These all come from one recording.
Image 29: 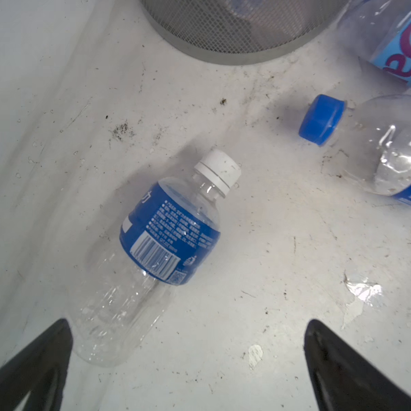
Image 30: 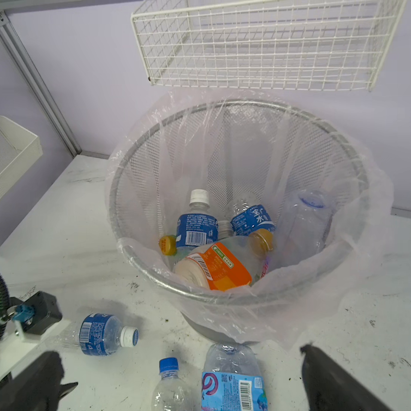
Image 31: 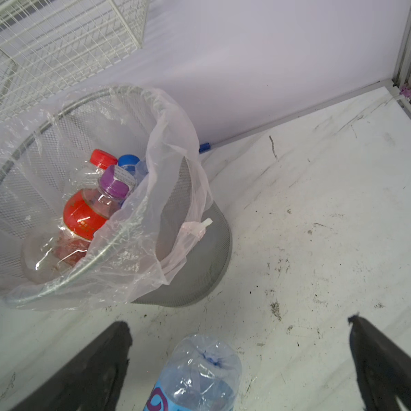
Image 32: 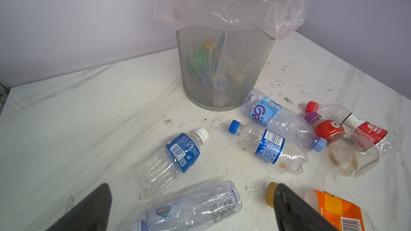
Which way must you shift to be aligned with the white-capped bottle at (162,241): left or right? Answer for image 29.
left

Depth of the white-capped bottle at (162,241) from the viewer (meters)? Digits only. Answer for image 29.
0.15

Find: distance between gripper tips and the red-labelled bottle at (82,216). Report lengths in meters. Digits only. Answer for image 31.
0.21

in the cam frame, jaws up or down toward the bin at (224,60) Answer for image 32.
up

